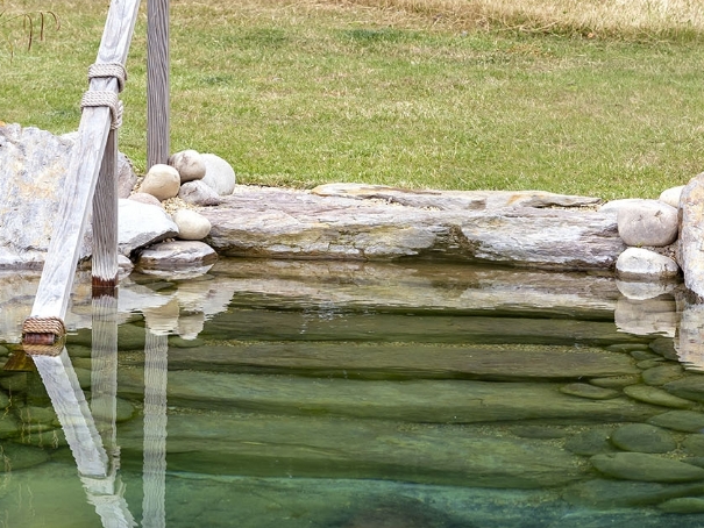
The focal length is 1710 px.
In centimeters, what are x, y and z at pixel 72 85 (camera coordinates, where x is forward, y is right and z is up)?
(762, -125, 80)

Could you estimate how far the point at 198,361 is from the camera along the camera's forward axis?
14.6 ft

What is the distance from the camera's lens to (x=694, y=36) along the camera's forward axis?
367 inches

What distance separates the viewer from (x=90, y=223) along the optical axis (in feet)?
16.8

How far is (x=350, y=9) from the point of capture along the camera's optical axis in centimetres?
965

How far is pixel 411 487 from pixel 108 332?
1374 mm

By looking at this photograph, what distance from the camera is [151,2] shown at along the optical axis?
5812 mm

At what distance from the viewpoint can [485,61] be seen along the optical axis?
27.9 feet

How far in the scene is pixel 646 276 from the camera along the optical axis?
17.9 feet

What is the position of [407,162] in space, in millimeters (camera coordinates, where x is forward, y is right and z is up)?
(6528, 214, 390)

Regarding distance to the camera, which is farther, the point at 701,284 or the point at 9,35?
the point at 9,35

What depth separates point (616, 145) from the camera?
22.5ft

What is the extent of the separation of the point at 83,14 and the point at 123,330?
4.76 m

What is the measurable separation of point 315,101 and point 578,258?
2.30 m

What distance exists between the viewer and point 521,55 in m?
8.68

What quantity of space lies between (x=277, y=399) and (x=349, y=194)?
1.77 meters

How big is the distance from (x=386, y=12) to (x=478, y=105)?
7.26ft

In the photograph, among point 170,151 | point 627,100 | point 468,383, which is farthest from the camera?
point 627,100

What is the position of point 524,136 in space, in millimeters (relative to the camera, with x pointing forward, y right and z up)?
(6982, 704, 521)

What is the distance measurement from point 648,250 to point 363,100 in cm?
234

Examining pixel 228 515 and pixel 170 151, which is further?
pixel 170 151

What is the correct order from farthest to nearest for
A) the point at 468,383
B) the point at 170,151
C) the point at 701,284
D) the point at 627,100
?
the point at 627,100 → the point at 170,151 → the point at 701,284 → the point at 468,383

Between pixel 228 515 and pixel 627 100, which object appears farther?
pixel 627 100
